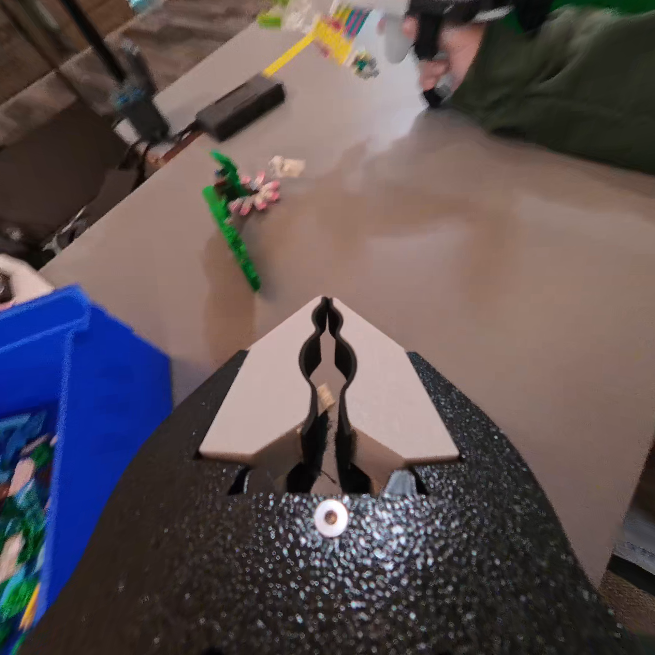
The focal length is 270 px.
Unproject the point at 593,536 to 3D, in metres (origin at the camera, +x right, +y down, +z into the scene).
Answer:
(0.158, 0.124, 0.163)

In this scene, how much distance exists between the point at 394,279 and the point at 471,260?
72 millimetres

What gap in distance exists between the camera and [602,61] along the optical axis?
23.2 centimetres

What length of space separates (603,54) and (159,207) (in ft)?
1.550

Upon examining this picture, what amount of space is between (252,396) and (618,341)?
26.8 centimetres

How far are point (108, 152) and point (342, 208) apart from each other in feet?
1.296

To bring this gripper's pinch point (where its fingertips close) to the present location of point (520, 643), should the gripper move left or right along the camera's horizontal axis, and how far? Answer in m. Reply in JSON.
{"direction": "right", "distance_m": 0.026}

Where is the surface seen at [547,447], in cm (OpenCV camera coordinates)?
(14.8, 8.1, 18.4)

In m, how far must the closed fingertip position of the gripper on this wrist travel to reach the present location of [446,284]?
0.144

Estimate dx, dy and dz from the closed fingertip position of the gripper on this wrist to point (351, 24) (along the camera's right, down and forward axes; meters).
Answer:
(0.024, -0.291, 0.125)

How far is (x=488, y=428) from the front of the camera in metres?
0.070

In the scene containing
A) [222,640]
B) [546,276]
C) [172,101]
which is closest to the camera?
[222,640]

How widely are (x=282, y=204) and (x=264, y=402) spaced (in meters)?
0.299

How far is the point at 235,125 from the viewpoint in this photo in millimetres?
393

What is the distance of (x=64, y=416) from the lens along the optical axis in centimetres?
13.5

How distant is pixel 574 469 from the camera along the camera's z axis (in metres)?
0.177

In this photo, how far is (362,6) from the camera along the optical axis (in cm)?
25.8

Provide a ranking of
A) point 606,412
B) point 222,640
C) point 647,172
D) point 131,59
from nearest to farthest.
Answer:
point 222,640, point 606,412, point 647,172, point 131,59

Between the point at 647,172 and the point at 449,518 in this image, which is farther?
the point at 647,172

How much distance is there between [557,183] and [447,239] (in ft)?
0.408

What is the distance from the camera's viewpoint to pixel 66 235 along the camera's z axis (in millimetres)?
411

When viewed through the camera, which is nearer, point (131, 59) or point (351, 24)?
point (351, 24)

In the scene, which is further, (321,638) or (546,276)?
(546,276)

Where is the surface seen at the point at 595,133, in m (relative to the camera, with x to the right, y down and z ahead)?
(0.251, -0.182, 0.257)

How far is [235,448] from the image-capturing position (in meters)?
0.065

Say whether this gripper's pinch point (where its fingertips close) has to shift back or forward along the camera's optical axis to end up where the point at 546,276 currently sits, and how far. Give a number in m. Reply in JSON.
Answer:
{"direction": "forward", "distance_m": 0.081}

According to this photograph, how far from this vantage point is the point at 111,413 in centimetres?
16.4
